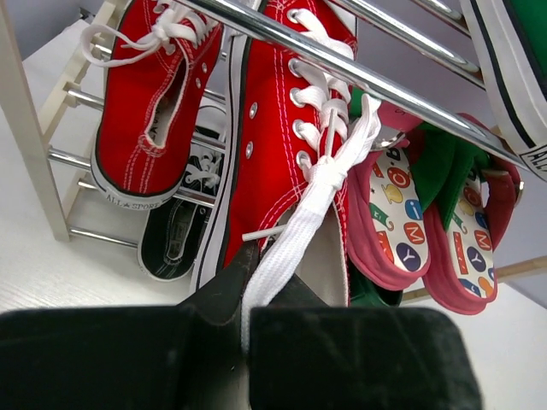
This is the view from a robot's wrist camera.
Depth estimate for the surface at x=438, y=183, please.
The surface at x=438, y=183 sits about 31.9 cm away.
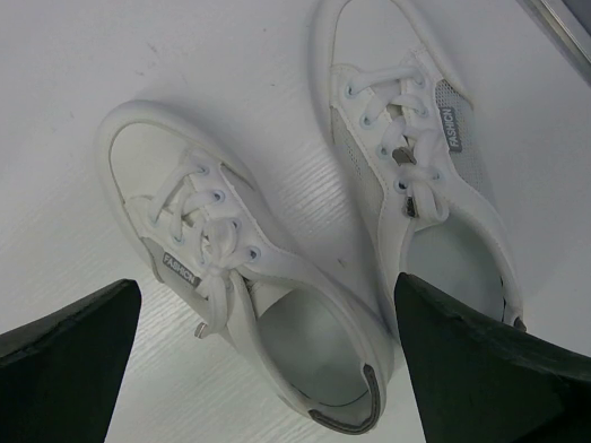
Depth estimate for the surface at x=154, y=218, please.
The surface at x=154, y=218 sits about 24.7 cm away.
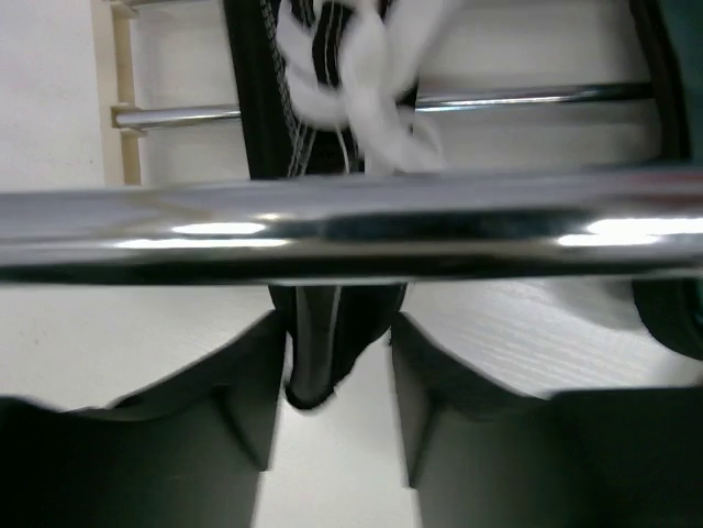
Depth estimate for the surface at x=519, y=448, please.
The surface at x=519, y=448 sits about 6.2 cm away.
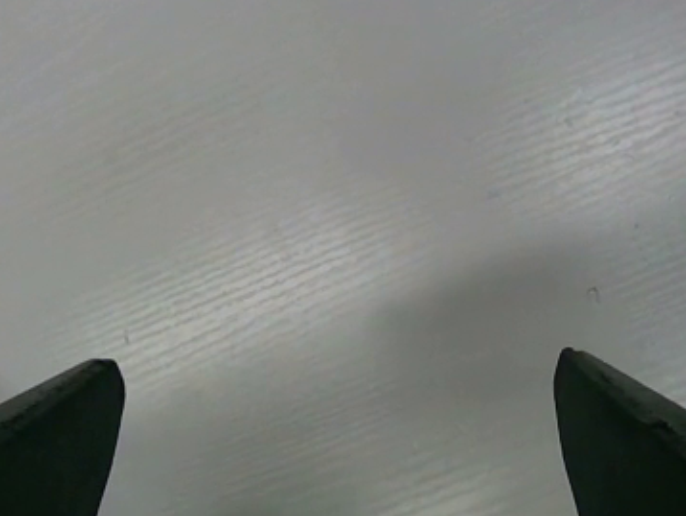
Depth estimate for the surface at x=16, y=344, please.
The surface at x=16, y=344 sits about 29.3 cm away.
